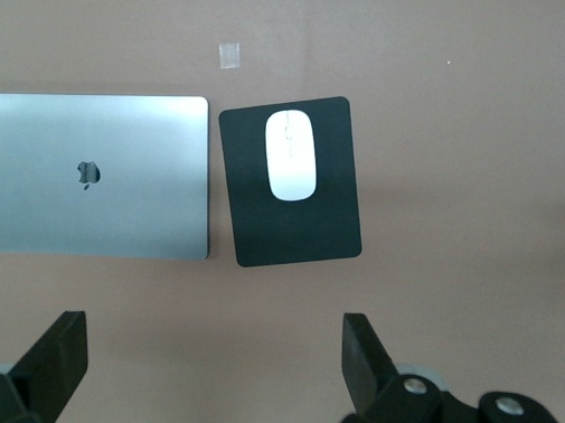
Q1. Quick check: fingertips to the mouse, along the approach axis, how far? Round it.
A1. About 38 cm.

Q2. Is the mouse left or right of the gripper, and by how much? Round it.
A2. I'd say 7 cm to the right.

